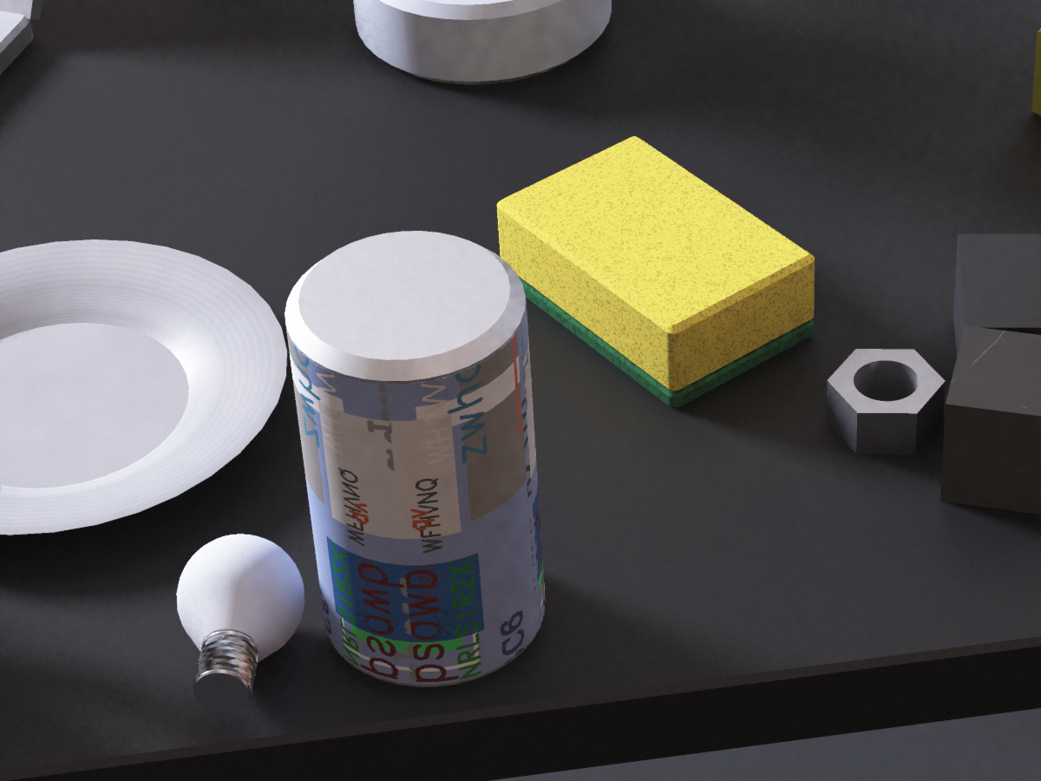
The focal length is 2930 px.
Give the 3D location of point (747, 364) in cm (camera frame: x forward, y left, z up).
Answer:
(95.7, -7.4, 0.9)

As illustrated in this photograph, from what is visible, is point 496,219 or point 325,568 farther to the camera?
point 496,219

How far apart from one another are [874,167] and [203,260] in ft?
0.792

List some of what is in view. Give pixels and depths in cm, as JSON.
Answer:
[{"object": "nut", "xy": [885, 401], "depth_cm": 91.8}, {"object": "can", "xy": [419, 456], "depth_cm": 79.4}]

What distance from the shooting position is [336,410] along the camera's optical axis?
791 millimetres

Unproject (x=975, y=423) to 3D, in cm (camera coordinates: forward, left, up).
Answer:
(88.3, -13.7, -1.0)

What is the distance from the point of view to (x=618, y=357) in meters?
0.961

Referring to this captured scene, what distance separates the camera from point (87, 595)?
2.929 feet

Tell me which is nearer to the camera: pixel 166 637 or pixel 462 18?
pixel 166 637

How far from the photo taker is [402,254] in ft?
2.671

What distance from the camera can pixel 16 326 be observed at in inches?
39.01

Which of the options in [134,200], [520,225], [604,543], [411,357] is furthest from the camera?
[134,200]

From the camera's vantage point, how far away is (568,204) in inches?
38.61

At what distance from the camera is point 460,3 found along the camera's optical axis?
1079mm

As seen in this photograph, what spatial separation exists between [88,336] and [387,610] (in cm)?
20.5

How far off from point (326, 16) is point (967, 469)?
1.209 feet

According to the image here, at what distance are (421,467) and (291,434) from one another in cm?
15.8

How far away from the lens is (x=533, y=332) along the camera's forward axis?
982 millimetres
